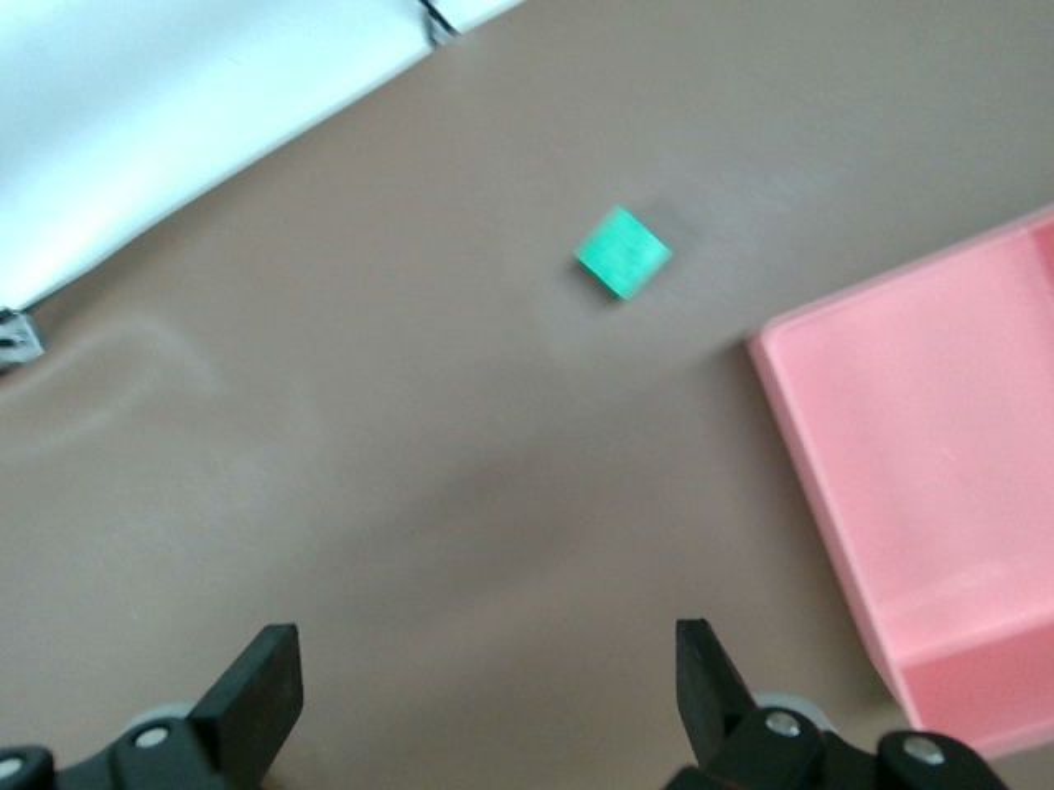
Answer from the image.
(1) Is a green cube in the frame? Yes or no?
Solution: Yes
